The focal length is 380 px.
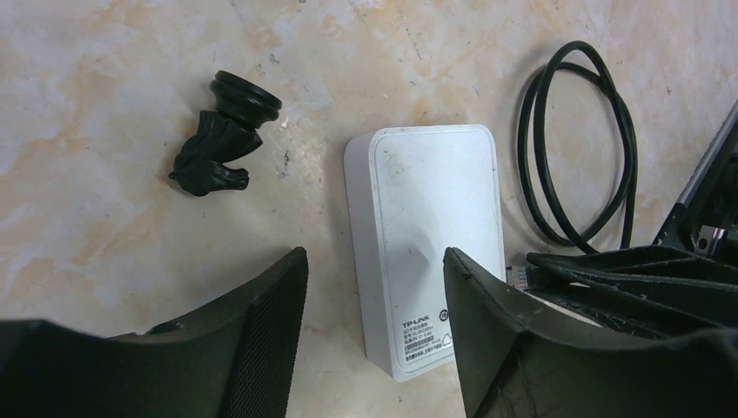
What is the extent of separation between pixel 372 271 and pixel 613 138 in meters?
0.23

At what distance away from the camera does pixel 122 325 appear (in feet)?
0.40

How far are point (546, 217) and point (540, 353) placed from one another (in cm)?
19.1

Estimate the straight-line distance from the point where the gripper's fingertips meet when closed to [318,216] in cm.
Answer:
2.9

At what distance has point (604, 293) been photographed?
0.601 ft

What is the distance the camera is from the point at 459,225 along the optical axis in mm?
166

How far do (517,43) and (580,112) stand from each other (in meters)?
0.07

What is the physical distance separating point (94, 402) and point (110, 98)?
0.11 meters

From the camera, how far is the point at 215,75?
0.12m

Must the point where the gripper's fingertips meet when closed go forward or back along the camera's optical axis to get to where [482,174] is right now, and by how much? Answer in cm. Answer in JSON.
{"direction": "forward", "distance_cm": 2.3}

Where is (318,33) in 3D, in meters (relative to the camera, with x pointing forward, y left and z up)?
(0.155, 0.023, 0.073)

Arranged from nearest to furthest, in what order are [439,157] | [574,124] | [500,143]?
[439,157]
[500,143]
[574,124]

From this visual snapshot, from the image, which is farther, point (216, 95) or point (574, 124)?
point (574, 124)

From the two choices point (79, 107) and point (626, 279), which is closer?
point (79, 107)

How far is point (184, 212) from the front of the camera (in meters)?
0.13

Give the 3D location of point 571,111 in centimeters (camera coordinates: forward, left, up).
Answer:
(24.4, -12.8, 6.4)

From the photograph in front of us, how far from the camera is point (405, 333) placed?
153 millimetres

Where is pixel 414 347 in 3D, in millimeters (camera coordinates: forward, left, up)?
(156, -16, -58)

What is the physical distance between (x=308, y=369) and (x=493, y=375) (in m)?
0.09

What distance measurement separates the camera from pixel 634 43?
11.18 inches

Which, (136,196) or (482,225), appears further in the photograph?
(482,225)

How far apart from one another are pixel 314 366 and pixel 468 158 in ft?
0.37

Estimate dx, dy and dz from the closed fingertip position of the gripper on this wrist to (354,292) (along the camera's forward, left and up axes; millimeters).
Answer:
(17, 9, -17)

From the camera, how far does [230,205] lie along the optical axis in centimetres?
13.9

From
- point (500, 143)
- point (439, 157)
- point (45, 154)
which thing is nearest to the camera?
point (45, 154)

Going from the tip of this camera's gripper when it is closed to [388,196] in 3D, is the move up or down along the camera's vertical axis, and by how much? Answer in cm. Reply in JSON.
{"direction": "up", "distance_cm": 2.4}

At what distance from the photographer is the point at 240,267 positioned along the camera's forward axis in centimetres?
14.1
